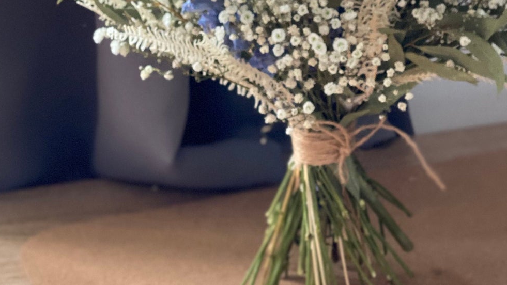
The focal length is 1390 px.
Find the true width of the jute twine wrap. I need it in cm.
Around 3.5 centimetres across.
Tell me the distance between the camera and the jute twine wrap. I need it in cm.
84.8 centimetres, roughly.
